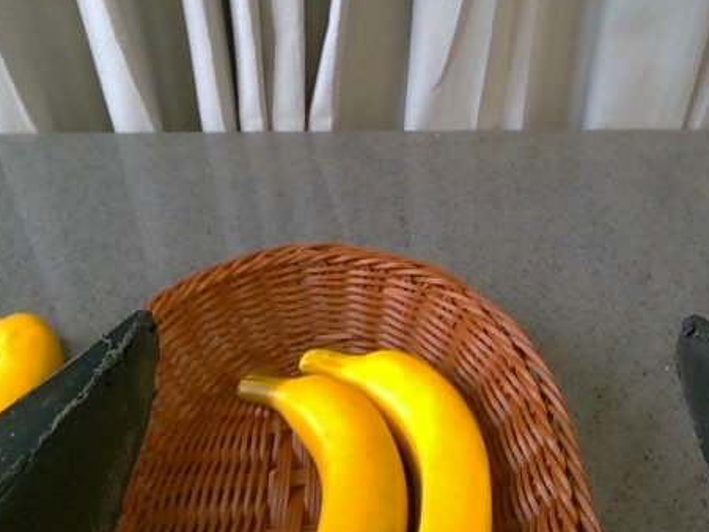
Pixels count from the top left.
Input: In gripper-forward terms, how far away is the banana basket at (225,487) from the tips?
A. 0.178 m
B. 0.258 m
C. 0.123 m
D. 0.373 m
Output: C
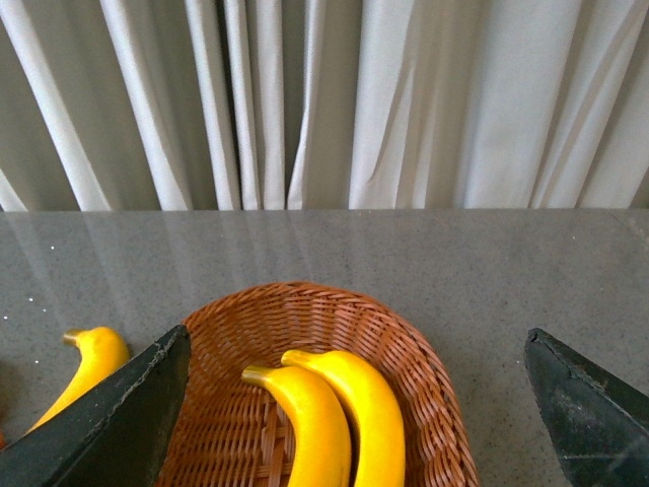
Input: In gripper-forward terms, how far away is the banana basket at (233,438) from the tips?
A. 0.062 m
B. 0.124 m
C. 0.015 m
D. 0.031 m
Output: B
